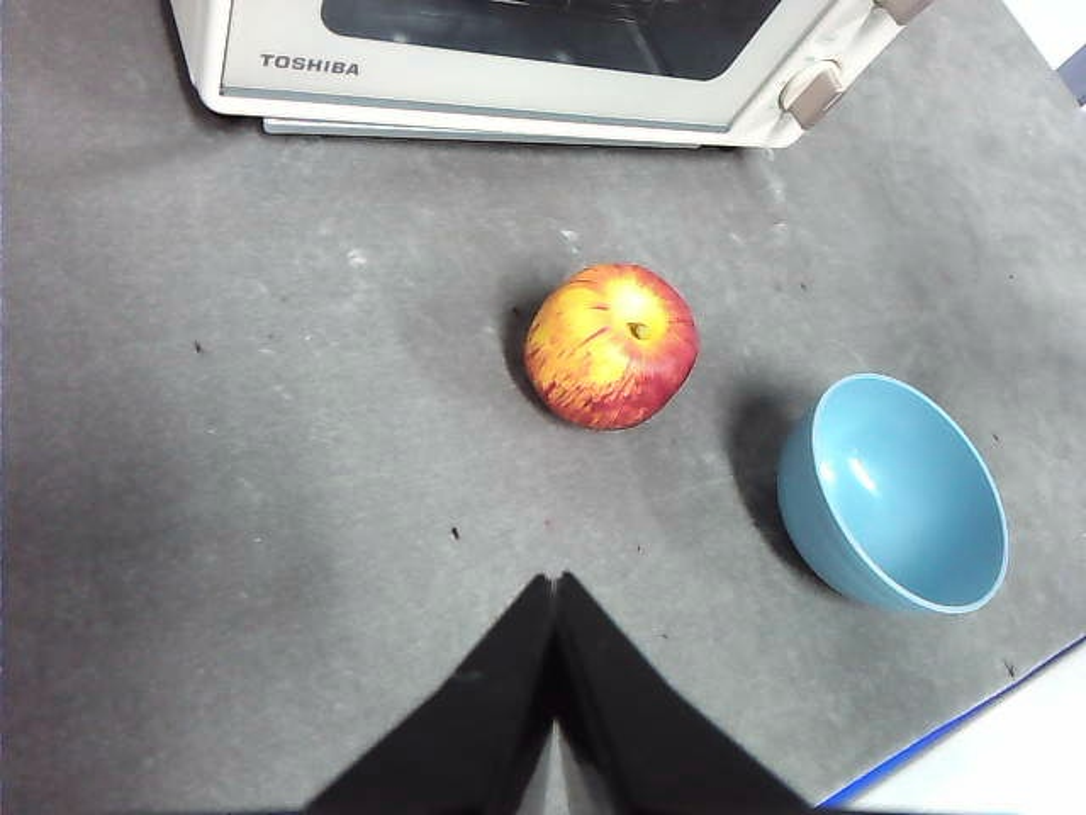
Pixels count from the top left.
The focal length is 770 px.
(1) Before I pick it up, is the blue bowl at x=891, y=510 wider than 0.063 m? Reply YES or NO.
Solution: YES
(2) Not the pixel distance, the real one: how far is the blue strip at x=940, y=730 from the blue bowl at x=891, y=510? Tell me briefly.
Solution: About 0.113 m, straight-line.
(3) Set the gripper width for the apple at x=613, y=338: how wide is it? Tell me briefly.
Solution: I'd estimate 0.077 m.
